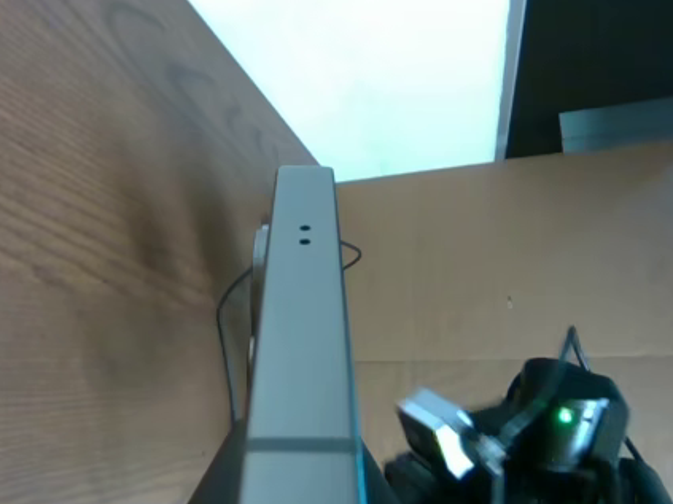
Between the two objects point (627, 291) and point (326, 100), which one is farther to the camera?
point (627, 291)

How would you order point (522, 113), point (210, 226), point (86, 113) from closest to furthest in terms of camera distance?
point (86, 113)
point (210, 226)
point (522, 113)

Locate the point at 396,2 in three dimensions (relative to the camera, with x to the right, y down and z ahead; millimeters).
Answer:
(72, -303, 637)

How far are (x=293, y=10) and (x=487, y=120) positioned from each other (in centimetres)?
47.4

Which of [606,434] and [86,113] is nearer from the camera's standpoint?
[606,434]

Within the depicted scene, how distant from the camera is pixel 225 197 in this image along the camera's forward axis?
2.154 ft

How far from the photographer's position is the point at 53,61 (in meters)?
0.374

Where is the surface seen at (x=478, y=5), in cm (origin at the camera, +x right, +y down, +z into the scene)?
(17.5, -30.6, 65.6)

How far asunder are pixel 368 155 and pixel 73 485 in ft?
2.796

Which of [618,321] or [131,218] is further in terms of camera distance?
[618,321]

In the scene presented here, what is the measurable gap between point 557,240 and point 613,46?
0.366 metres

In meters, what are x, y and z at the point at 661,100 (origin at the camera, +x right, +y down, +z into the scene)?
(0.645, -0.300, 1.065)

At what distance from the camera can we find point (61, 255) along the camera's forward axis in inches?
14.52

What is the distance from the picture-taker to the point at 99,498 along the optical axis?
0.388 meters

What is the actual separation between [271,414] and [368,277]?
43.36 inches

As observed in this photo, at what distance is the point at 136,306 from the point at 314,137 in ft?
2.018

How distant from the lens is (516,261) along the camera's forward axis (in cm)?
108.3

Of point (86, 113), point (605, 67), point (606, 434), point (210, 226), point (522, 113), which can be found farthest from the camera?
point (522, 113)

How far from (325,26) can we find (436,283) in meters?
0.622

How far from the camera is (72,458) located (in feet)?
1.198

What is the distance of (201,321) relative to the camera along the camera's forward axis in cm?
57.2

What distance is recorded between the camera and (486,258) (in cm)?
110.2

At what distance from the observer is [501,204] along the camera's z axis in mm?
1115
